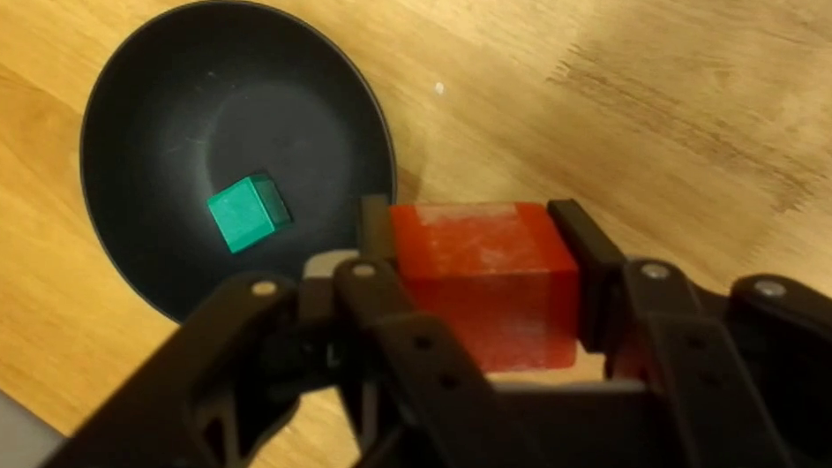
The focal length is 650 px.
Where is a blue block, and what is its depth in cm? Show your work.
Position in the image: (245, 213)
Edges: (218, 228), (280, 194)
Size in the image = √((280 − 218)² + (228 − 194)²) = 71 px
Physical size ≈ 4.0 cm
Depth = focal length × physical size / size in the image = 650 × 4.0 / 71 = 36.6 cm
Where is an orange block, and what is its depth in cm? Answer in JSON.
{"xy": [488, 288], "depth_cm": 13.9}
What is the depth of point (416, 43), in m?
0.349
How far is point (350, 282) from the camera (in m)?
0.121
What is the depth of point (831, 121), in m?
0.303
